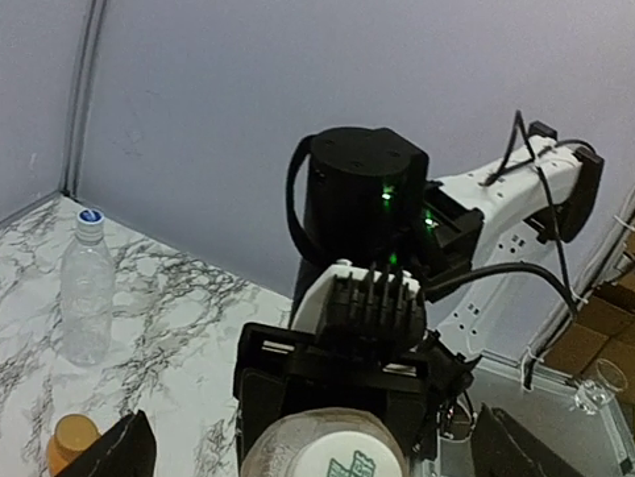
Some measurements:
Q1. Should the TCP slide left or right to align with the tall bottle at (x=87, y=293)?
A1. left

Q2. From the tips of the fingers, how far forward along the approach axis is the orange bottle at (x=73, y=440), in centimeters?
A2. 13.0

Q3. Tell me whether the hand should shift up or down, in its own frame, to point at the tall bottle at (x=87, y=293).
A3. down

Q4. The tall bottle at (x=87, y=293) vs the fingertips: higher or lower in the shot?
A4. higher

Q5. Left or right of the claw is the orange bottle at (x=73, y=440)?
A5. left

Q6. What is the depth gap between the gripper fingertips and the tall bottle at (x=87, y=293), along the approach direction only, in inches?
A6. 12.0

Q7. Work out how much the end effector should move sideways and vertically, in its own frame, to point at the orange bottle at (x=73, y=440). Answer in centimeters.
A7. 20.0 to the left, then 21.5 down

